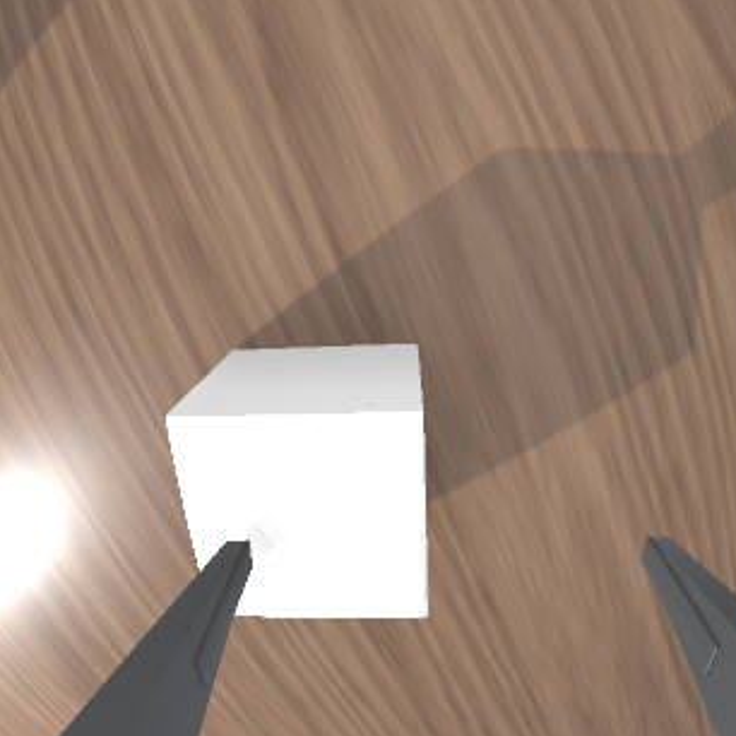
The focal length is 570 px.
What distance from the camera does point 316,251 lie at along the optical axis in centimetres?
15.1

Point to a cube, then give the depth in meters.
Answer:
(311, 477), 0.112 meters

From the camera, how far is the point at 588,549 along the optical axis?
174mm

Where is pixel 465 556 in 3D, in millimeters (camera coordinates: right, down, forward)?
(31, 62, 177)

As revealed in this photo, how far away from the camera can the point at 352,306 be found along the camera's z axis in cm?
15.5

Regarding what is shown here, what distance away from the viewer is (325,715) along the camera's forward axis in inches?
8.11

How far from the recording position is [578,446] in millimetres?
163

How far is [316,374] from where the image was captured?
13.4 centimetres

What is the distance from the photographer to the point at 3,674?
0.220 m

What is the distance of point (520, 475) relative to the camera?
0.167 meters

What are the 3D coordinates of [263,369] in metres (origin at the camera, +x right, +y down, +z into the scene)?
(-0.026, 0.000, 0.140)
